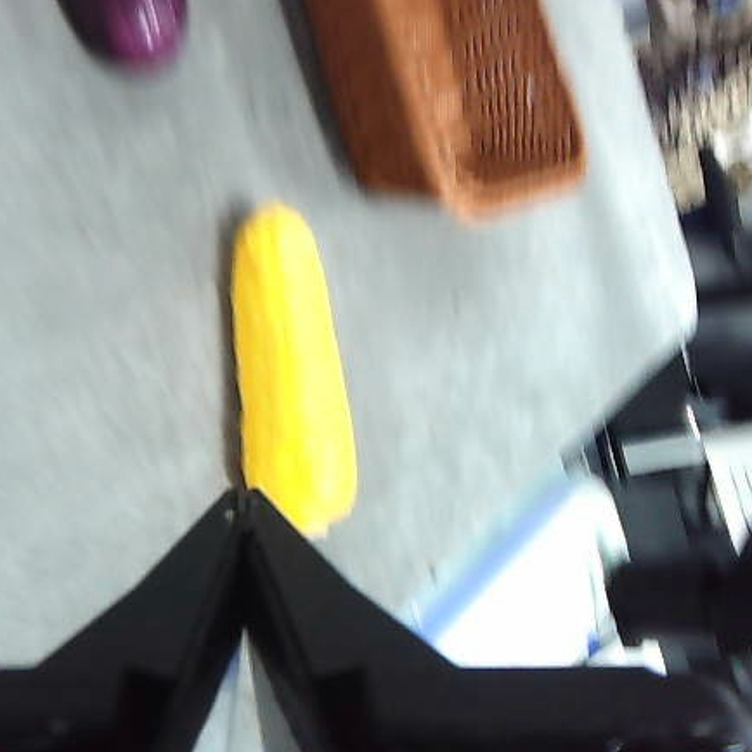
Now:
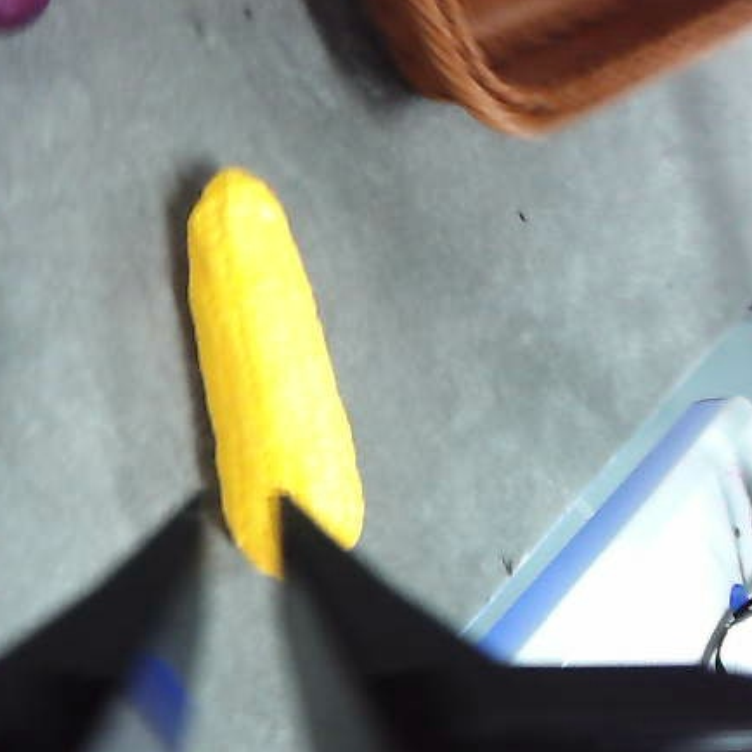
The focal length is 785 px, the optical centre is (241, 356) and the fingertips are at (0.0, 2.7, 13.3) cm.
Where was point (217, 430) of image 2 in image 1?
[247, 402]
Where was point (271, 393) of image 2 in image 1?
[299, 375]
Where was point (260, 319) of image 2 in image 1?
[296, 319]
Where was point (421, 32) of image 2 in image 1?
[409, 127]
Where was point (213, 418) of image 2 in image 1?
[245, 392]
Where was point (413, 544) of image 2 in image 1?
[368, 540]
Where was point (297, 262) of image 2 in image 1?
[323, 285]
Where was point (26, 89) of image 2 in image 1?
[138, 122]
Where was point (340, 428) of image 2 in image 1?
[343, 417]
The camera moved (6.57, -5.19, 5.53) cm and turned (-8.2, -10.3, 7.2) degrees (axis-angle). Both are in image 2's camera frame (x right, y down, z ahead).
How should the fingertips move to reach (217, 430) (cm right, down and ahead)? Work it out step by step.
Same point in image 1: (247, 402)
Lens distortion: small
Corrected for the turn = (247, 402) rotated by (8.2, 10.3, -7.2) degrees = (389, 279)
Parallax in x = 389 - 217 = 172 px
Pixels from centre = 389 - 241 = 148 px
Depth = (focal length · move right - pixels from centre · move ahead) / parallax = (785 · 6.57 - 148 · 5.53) / 172 = (5157.45 - 818.44) / 172 = 4339.01 / 172 = 25.2 cm
Right of the camera = (x - centre x) · depth / focal length = (217 - 241) · 25.2 / 785 = -0.8 cm
Down from the camera = (y - centre y) · depth / focal length = (430 - 356) · 25.2 / 785 = 2.4 cm
Offset = (right, down, depth) - fingertips = (-0.8, 2.4, 25.2) - (0.0, 2.7, 13.3) = (-0.8, -0.3, 11.9) cm
Between the fingers? no
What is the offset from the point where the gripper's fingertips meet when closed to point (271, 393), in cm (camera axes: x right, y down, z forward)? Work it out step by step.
Same point in image 1: (299, 375)
Lens distortion: small
Corrected for the turn = (299, 375) rotated by (8.2, 10.3, -7.2) degrees = (440, 244)
Parallax in x = 440 - 271 = 169 px
Pixels from centre = 440 - 241 = 199 px
Depth = (focal length · move right - pixels from centre · move ahead) / parallax = (785 · 6.57 - 199 · 5.53) / 169 = (5157.45 - 1100.47) / 169 = 4056.98 / 169 = 24.0 cm
Right of the camera = (x - centre x) · depth / focal length = (271 - 241) · 24.0 / 785 = 0.9 cm
Down from the camera = (y - centre y) · depth / focal length = (393 - 356) · 24.0 / 785 = 1.1 cm
Offset = (right, down, depth) - fingertips = (0.9, 1.1, 24.0) - (0.0, 2.7, 13.3) = (0.9, -1.6, 10.7) cm
Between the fingers? no
